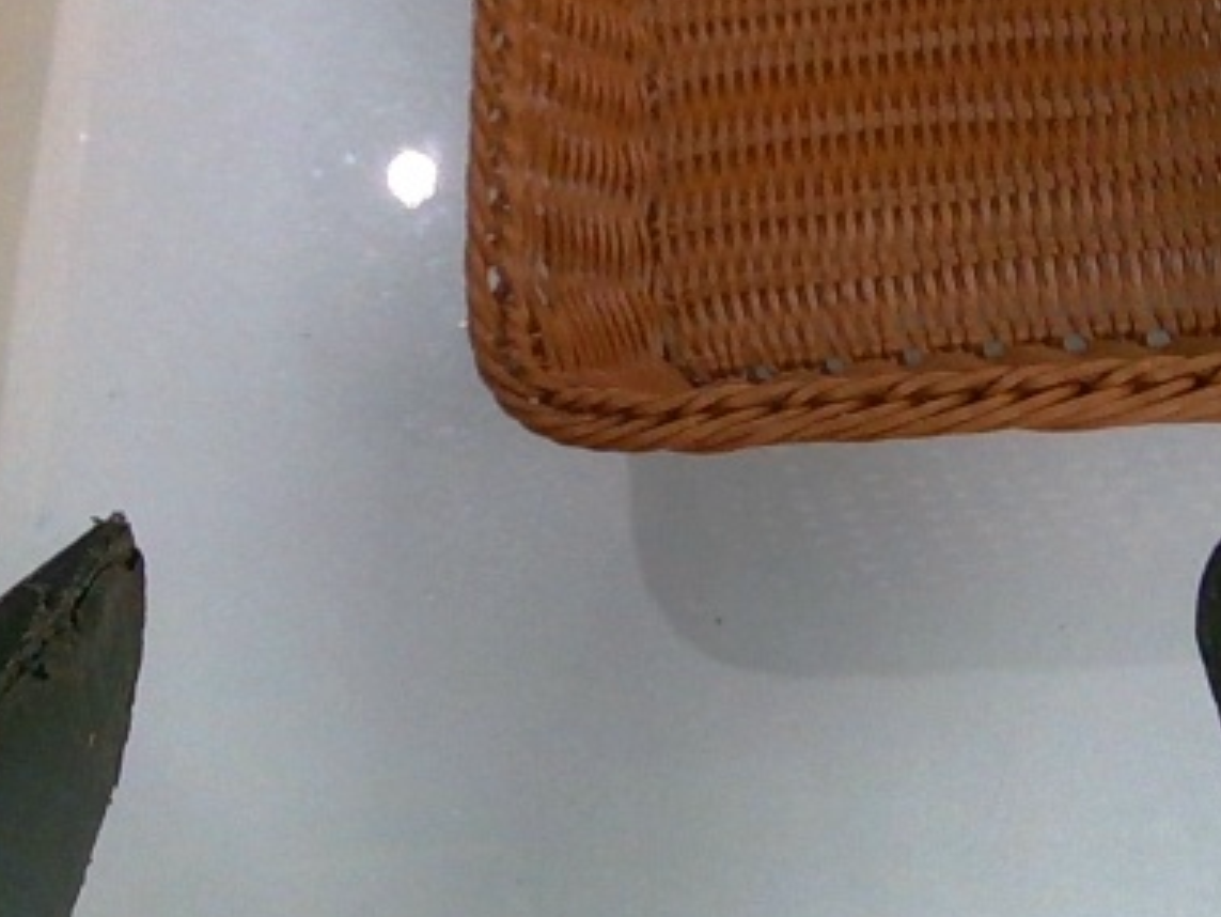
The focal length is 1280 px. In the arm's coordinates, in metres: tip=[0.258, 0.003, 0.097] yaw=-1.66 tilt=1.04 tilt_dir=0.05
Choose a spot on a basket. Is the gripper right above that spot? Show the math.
Basket: pixel (998, 33)
Going straight down, the gripper lands at: (815, 851)
Error right in the picture ≈ 0.070 m
Error up in the picture ≈ 0.215 m
Picture right, in the arm's axes = (cos(yaw), sin(yaw)) = (cos(-1.66), sin(-1.66)) = (-0.089, -0.996)
Picture up, in the arm's axes = (-sin(yaw), cos(yaw)) = (0.996, -0.089)
Move = error right × picture right + error up × picture up = 0.070 × (-0.089, -0.996) + 0.215 × (0.996, -0.089) = (0.208, -0.089) m
Goal = tip + move = (0.258, 0.003) + (0.208, -0.089) = (0.466, -0.086) m
Length of the move = √(0.208² + (-0.089)²) = 0.226 m
Lined up (within 0.02 m)? 0.226 ≥ 0.02, so no
